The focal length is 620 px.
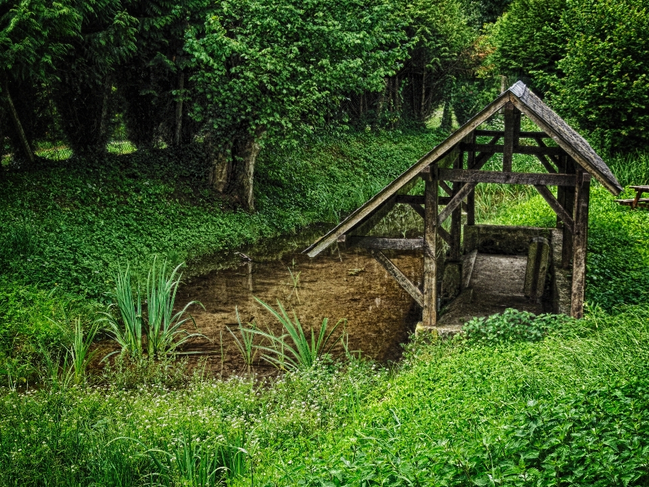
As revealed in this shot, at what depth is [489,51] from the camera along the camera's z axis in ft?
102

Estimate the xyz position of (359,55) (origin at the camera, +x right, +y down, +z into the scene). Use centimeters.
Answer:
(96, -511, 1689)

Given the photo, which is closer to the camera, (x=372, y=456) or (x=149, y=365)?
(x=372, y=456)

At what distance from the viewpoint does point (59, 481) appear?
17.6ft

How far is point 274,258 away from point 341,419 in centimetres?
892

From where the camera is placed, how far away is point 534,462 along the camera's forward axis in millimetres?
4020

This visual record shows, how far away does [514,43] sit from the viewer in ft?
82.9

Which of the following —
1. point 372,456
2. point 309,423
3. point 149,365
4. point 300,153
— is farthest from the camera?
point 300,153

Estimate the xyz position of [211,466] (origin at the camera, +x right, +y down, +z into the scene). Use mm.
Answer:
(-1032, 2042, 5699)

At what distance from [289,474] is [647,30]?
1688cm

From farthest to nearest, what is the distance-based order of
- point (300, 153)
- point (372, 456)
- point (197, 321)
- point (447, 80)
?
point (447, 80), point (300, 153), point (197, 321), point (372, 456)

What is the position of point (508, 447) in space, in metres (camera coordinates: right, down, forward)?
(1.20, 1.32, 4.04)

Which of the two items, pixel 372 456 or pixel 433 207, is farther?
pixel 433 207

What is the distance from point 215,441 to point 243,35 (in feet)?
39.1

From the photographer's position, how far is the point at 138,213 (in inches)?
572

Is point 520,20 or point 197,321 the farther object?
point 520,20

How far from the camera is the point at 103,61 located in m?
14.2

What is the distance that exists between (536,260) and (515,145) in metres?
1.92

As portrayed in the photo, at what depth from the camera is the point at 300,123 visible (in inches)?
651

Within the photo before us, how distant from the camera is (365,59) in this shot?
17328mm

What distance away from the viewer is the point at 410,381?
6902 mm

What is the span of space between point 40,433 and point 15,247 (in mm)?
5970

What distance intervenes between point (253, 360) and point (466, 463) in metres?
5.56
